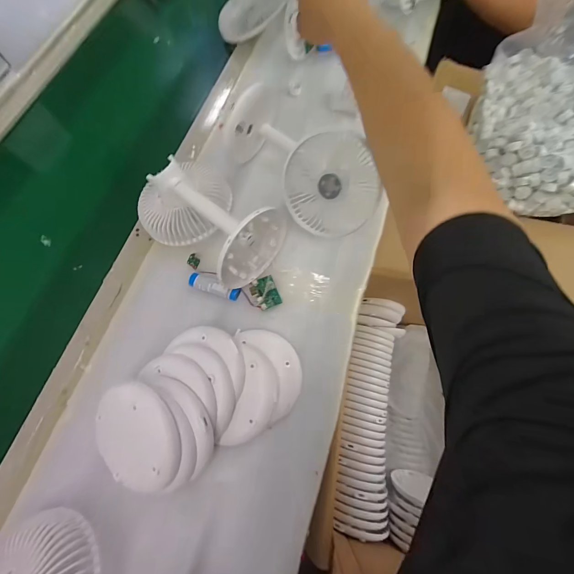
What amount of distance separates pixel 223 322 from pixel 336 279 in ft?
0.531

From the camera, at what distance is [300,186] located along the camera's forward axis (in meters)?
0.400

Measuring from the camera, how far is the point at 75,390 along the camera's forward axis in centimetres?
35.7

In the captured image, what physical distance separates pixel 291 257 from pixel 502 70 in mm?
535

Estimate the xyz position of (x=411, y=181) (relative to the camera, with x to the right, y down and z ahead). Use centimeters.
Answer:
(10.7, -9.0, 25.3)

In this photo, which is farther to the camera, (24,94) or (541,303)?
(24,94)

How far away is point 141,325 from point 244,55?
20.68 inches

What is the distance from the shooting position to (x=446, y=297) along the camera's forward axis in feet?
0.660

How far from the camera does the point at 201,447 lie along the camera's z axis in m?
0.287

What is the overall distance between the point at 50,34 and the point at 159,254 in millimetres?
539

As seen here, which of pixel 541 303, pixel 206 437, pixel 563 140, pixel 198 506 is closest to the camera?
pixel 541 303

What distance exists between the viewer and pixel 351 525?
17.41 inches

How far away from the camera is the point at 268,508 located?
34.1 centimetres

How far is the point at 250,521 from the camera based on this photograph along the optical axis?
1.080ft

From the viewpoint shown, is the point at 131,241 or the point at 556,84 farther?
the point at 556,84

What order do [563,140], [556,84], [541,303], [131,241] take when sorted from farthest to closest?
[556,84]
[563,140]
[131,241]
[541,303]

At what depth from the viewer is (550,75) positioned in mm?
532

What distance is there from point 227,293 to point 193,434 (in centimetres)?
16.4

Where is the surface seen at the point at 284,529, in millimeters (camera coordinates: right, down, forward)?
(-3, 281, 341)

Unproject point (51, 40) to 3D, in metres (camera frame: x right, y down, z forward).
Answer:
(-0.448, -0.470, 0.562)

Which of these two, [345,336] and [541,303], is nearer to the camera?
[541,303]

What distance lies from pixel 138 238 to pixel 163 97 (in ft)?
1.085

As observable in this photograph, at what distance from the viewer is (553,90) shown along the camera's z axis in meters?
0.529
